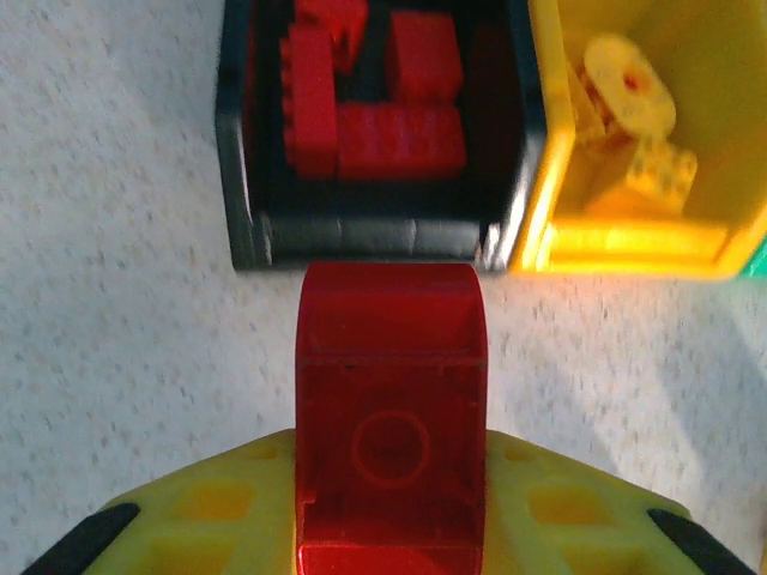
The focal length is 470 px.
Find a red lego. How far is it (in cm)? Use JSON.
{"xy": [392, 340], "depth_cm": 8.0}
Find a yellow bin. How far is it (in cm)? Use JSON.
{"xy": [704, 47], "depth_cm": 23.7}
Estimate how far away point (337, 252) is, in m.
0.197
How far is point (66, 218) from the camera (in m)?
0.216
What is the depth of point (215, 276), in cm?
22.1
